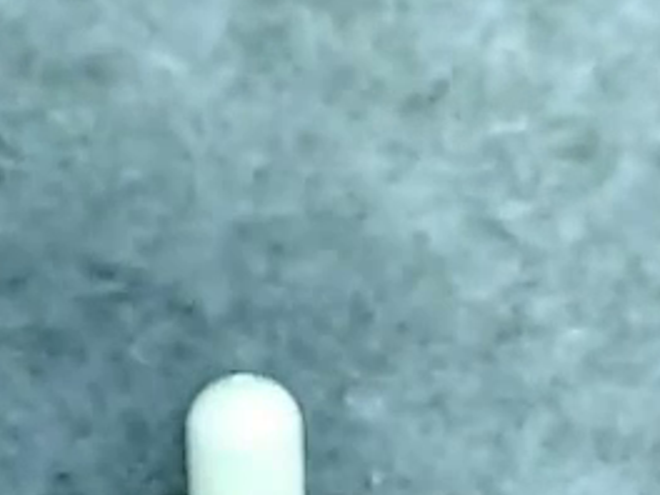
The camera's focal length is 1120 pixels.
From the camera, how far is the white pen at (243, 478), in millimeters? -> 105 millimeters, roughly.
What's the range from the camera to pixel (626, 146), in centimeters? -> 10.2 centimeters, roughly.
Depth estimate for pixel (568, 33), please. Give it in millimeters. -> 99 millimeters, roughly.
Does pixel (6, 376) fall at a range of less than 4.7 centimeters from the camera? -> nope
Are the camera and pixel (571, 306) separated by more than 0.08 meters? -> yep
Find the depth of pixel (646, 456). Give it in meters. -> I'd estimate 0.111 meters.
